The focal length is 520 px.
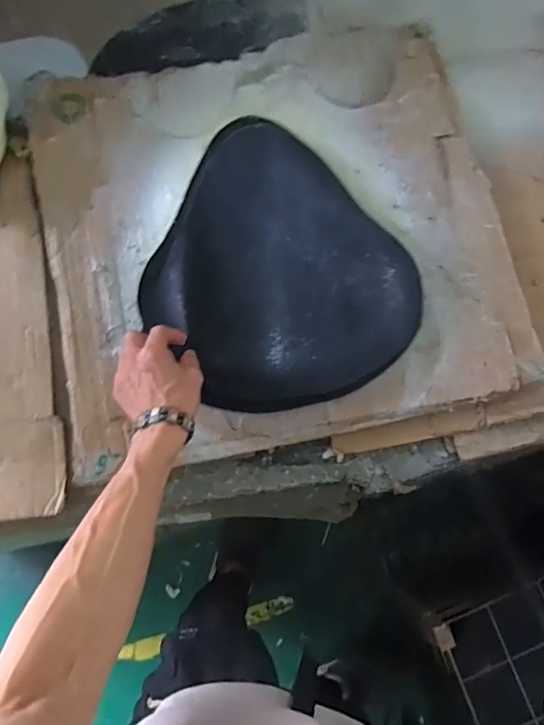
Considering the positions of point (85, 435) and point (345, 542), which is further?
point (345, 542)

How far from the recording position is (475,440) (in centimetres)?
68.7

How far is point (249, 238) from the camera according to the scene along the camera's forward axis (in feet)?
2.146

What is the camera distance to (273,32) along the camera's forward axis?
2.484 feet

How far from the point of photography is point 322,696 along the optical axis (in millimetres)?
1158

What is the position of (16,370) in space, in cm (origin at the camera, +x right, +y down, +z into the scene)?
(-32.5, 1.1, 66.5)

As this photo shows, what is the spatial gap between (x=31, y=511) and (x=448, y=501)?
100.9 centimetres

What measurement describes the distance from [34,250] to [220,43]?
0.400 m

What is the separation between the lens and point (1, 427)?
0.663 metres

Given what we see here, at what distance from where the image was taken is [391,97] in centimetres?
73.1

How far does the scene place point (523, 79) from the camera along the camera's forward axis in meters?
0.760

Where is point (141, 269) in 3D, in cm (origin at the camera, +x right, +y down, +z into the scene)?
(-16.9, -12.1, 67.7)

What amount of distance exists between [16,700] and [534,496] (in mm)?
1214

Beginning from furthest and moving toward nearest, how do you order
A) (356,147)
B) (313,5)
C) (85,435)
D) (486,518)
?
1. (486,518)
2. (313,5)
3. (356,147)
4. (85,435)

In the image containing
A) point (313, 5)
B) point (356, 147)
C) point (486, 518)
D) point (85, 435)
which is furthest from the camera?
point (486, 518)

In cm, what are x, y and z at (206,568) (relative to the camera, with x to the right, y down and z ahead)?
(-16.6, 52.5, 133.4)

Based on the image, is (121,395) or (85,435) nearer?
(121,395)

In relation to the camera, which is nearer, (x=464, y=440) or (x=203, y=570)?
(x=464, y=440)

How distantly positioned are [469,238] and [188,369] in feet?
1.338

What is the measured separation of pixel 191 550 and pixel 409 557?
0.556m

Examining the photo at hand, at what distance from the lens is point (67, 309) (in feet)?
2.175

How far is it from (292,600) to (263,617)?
83 mm

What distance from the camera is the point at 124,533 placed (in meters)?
0.434
